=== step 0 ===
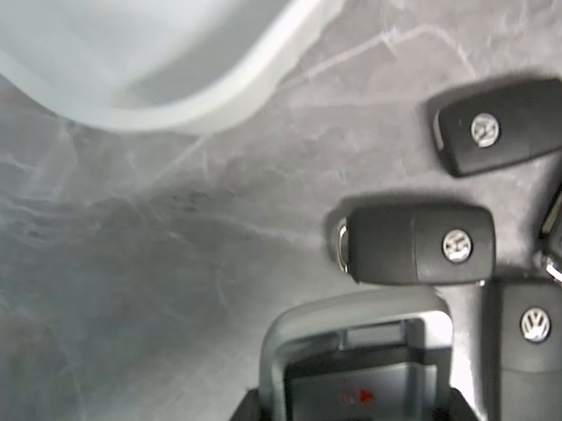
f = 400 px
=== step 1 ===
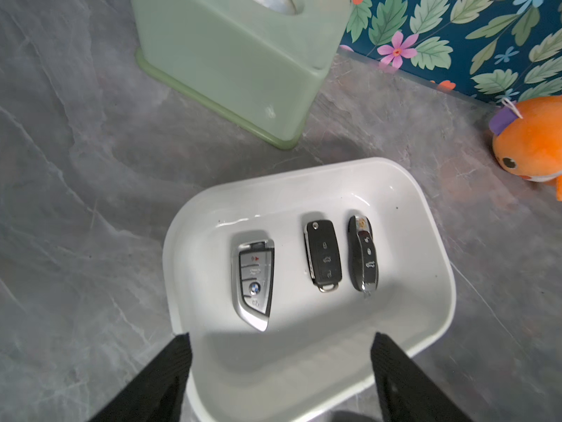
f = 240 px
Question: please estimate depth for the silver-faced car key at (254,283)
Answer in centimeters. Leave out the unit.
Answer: 21.5

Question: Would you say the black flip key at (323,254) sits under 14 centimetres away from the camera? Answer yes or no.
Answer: No

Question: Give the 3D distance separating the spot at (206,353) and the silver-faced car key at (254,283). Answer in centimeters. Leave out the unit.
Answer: 6.7

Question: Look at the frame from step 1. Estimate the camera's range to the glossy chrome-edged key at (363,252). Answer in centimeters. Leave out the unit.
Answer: 24.8

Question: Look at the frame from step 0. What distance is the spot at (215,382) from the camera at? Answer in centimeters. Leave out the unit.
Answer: 18.8

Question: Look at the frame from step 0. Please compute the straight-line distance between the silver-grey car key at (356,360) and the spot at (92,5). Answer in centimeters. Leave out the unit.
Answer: 19.5

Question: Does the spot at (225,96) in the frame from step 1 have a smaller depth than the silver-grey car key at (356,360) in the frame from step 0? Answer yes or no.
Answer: No

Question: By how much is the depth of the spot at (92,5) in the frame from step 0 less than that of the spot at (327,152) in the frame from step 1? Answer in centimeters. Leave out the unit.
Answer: 9.7

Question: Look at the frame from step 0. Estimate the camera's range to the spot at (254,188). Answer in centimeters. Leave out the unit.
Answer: 18.8

